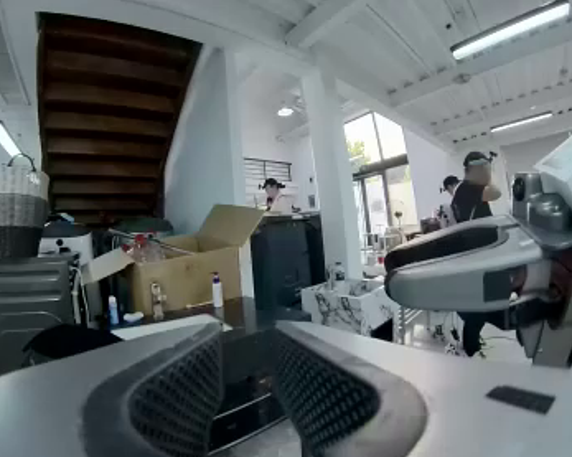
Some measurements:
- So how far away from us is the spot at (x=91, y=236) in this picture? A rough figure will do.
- About 6 ft.
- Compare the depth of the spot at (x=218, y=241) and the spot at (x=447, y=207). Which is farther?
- The spot at (x=447, y=207).
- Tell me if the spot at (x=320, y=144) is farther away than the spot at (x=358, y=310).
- Yes.
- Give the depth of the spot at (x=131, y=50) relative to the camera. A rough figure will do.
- About 5 ft.
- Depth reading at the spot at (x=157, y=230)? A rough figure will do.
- About 7 ft.
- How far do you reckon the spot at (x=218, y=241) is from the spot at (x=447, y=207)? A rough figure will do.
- About 6 ft.
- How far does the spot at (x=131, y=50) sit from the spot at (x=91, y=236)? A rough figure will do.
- About 5 ft.
